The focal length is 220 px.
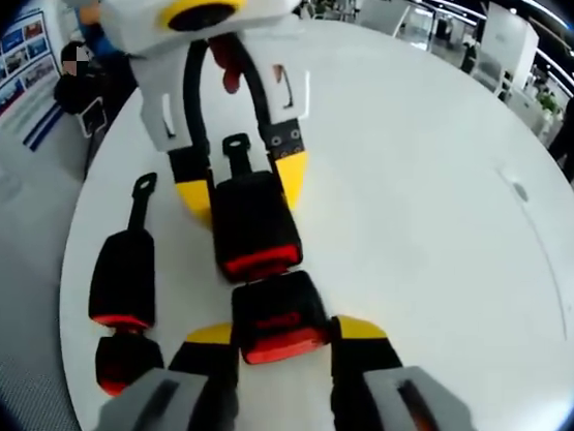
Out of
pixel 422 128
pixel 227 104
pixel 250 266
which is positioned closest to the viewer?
pixel 250 266

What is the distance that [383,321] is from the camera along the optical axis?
120 millimetres

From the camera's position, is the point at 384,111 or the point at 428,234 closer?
the point at 428,234

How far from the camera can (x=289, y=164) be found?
13.7cm

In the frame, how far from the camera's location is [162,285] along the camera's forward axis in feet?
0.451

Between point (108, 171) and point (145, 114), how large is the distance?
0.668ft

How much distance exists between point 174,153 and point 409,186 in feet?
0.636

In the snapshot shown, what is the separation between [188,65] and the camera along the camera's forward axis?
9.0 centimetres

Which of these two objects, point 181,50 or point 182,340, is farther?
point 182,340

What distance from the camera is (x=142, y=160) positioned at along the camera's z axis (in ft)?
0.720

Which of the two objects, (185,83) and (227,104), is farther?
(227,104)

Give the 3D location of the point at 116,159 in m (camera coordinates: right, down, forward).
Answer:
(-0.239, -0.082, 0.231)

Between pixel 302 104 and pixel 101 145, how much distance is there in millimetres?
369

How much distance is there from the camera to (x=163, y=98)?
0.315 ft

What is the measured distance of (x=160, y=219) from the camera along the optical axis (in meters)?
0.170

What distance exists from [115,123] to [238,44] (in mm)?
392

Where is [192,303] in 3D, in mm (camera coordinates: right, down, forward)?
(-64, 60, 131)

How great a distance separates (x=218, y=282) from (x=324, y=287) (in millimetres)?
71

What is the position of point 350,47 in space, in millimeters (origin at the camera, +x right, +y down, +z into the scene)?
(195, -509, 491)

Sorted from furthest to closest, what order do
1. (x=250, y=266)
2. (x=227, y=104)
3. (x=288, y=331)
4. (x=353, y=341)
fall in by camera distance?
(x=227, y=104)
(x=250, y=266)
(x=288, y=331)
(x=353, y=341)

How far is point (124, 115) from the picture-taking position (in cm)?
31.7

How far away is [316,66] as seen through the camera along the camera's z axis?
0.358m

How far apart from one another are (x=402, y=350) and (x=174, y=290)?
0.164 meters
